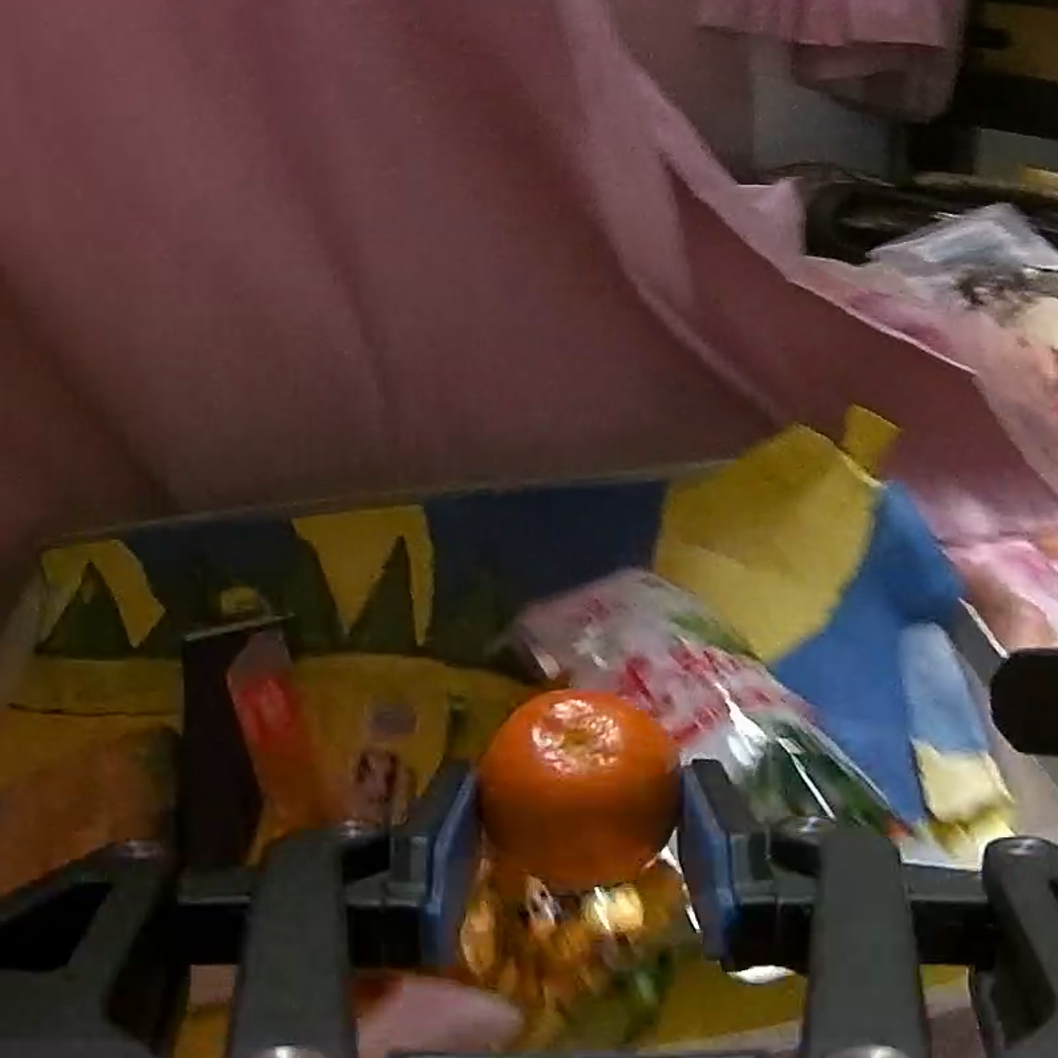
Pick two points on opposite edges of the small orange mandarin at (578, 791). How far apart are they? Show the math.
Physical size ~ 3.0 cm
Edge pixels: (578, 691), (578, 888)
Size in the image = 888 - 691 = 197 px
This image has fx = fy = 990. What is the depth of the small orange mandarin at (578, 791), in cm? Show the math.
Distance = focal length * physical size / size in the image = 990 * 3.0 / 197 = 15.1 cm
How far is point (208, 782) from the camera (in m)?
0.296
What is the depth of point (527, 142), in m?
0.373
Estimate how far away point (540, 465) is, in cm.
44.5
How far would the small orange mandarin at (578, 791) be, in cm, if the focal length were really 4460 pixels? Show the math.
Distance = focal length * physical size / size in the image = 4460 * 3.0 / 197 = 67.9 cm
